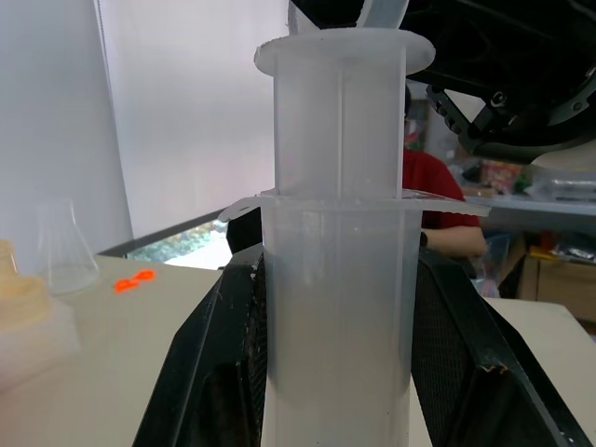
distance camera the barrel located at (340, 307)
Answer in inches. 3.1 in.
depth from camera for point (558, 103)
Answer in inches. 4.0 in.
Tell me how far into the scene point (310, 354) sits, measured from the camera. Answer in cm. 8.2 cm.
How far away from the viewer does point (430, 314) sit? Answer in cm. 7.4 cm.
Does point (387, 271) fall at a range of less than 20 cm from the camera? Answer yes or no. Yes.
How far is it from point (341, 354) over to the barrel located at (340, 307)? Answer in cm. 1.1 cm.
